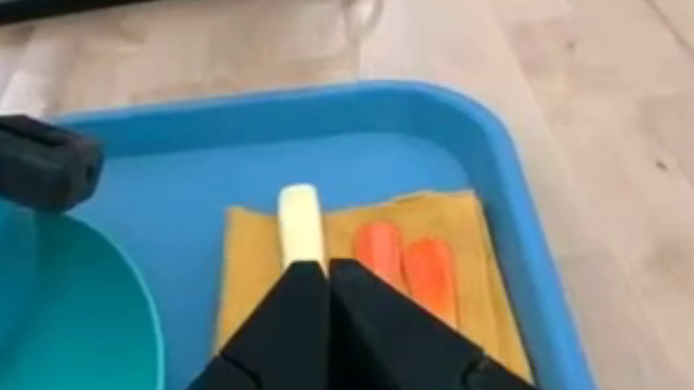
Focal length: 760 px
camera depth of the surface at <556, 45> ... 46.0 cm
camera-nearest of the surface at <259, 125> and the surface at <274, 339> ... the surface at <274, 339>
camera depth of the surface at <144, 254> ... 35.9 cm
